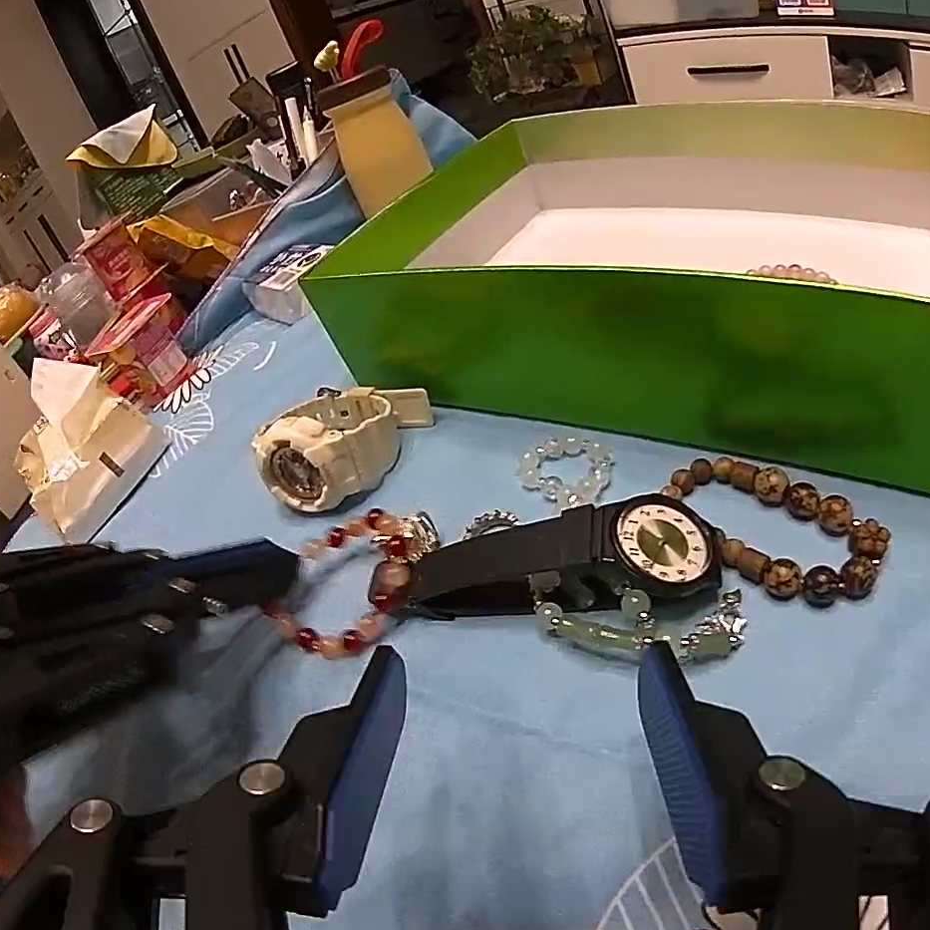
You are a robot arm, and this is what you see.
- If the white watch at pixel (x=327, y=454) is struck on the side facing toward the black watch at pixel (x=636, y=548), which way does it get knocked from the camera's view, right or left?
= left
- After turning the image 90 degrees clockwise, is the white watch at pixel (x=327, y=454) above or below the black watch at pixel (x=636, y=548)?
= above
